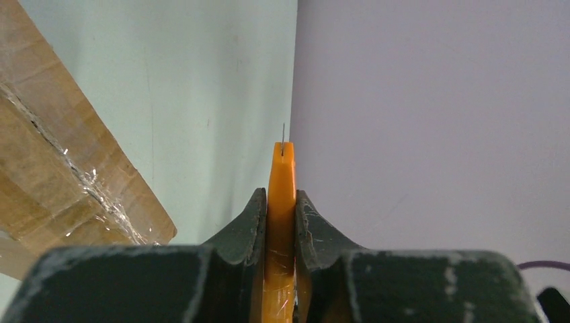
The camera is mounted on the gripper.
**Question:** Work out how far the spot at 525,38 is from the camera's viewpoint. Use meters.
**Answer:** 0.598 meters from the camera.

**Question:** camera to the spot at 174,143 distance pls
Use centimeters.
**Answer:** Around 44.3 centimeters.

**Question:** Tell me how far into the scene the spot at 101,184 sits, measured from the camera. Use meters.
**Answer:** Roughly 0.174 meters from the viewpoint.

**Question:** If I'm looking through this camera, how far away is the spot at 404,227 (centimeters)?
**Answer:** Around 71.0 centimeters.

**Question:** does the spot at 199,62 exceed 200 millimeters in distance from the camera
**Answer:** yep

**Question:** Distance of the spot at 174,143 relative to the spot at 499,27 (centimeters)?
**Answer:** Roughly 70.8 centimeters in a straight line.

